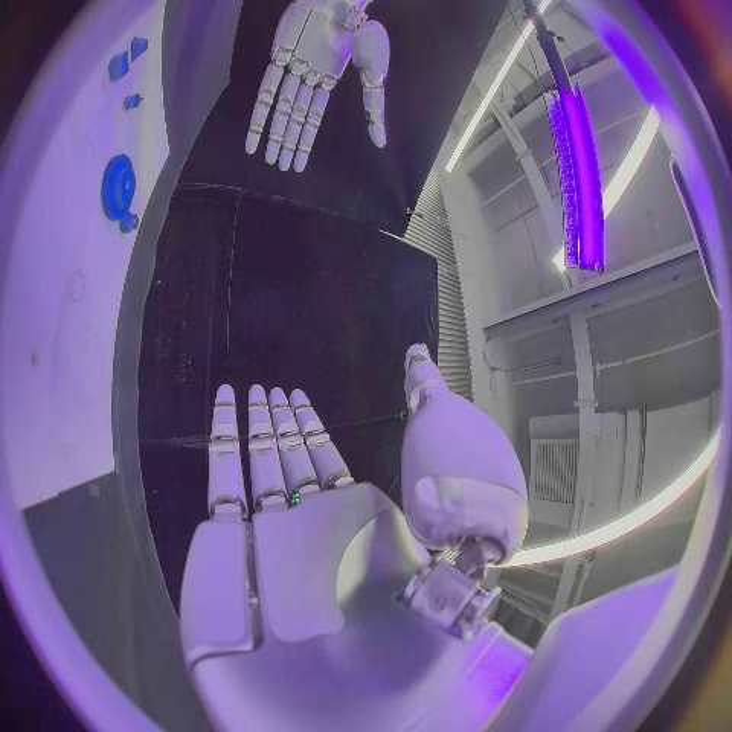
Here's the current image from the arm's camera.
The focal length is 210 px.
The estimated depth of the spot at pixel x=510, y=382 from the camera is 1.800m.
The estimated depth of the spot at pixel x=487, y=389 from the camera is 1.566m.
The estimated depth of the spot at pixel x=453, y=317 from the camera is 1.390m.
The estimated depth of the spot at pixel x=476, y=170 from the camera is 1.871m.
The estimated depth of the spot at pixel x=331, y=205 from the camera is 0.861m.
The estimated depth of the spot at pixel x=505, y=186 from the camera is 1.658m.
